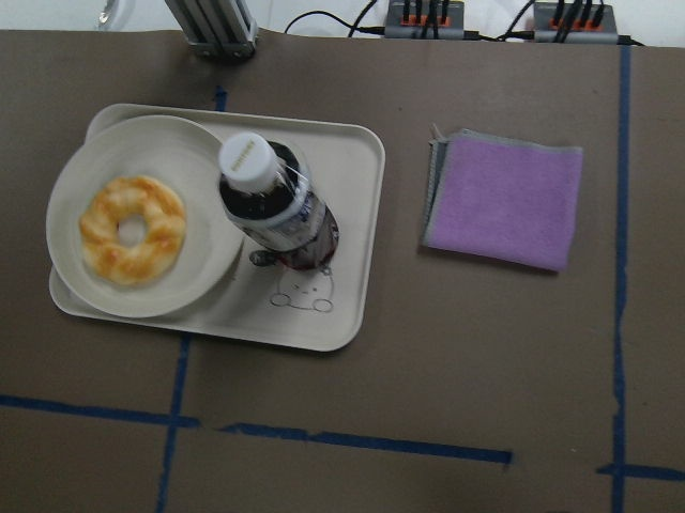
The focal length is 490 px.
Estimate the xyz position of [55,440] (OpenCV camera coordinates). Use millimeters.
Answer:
(-272, 175, 464)

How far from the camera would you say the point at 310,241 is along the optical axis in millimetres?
405

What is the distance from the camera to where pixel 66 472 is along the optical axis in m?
0.457

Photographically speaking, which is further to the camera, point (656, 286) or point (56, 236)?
point (56, 236)

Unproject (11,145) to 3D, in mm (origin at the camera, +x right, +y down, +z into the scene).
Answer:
(-357, -117, 529)

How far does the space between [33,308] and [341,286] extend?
309mm

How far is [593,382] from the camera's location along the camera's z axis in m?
0.432

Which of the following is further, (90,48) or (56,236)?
(90,48)

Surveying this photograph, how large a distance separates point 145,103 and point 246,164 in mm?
281

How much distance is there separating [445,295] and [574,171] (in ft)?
0.534

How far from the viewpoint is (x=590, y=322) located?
442 millimetres

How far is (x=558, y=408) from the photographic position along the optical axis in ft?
1.413

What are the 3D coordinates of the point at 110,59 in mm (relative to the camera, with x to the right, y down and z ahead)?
(-254, -213, 537)

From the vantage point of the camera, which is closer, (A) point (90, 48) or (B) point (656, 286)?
(B) point (656, 286)

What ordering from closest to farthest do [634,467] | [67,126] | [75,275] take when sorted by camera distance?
1. [634,467]
2. [75,275]
3. [67,126]

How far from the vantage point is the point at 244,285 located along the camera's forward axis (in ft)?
1.556

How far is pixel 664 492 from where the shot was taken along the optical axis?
16.18 inches

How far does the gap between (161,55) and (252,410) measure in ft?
1.261

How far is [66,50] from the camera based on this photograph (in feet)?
1.788

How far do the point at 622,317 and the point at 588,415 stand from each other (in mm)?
91

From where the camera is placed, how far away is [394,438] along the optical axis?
438mm

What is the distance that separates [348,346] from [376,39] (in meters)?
0.317

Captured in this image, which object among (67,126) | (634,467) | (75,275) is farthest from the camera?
(67,126)
